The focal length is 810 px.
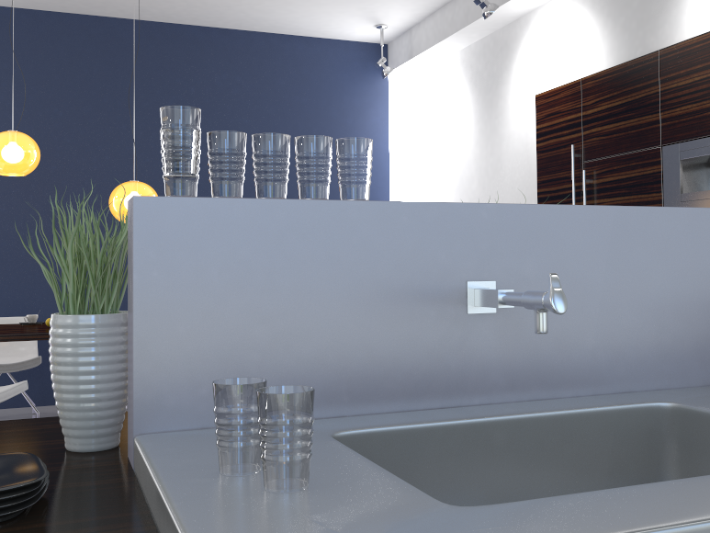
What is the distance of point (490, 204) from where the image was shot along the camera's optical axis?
5.20ft

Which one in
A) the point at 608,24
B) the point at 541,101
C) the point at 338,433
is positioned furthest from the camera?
the point at 541,101

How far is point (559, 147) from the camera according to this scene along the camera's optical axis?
594 centimetres

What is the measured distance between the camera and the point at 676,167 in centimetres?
480

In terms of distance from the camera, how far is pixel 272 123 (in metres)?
7.99

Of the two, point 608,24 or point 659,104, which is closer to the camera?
point 659,104

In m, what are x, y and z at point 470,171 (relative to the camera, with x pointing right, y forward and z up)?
(1.06, 7.37, 0.87)

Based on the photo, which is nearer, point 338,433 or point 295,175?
point 338,433

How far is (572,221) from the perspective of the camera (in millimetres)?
1651

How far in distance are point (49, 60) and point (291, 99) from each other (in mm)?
2236

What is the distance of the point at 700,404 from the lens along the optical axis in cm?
154

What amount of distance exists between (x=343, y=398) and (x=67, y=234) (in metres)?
0.59

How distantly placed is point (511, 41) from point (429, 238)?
18.3ft

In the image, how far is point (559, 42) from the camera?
19.7 ft

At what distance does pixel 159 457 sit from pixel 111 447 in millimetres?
361

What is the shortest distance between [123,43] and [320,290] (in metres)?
6.73

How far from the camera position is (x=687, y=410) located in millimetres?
1549

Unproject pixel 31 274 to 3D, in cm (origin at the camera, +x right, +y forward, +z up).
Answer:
(-283, 725, -7)

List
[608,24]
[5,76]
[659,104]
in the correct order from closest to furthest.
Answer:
[659,104] → [608,24] → [5,76]

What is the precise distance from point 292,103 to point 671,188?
13.9 ft

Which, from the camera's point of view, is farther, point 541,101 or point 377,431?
point 541,101

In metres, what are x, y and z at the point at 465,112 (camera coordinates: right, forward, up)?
(1.02, 7.46, 1.42)

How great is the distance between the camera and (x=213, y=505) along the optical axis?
0.94 metres
